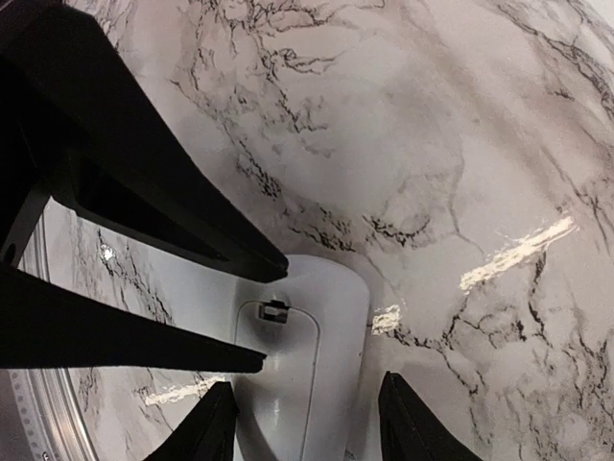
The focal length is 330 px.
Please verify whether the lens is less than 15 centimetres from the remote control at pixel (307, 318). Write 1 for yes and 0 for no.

1

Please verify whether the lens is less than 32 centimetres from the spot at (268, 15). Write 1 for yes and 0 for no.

1

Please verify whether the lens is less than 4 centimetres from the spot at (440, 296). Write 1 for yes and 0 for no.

0

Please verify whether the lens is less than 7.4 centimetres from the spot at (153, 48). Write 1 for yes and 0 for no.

0

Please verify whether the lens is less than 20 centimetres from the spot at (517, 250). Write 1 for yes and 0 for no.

1

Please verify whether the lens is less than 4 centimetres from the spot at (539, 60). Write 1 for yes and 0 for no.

0

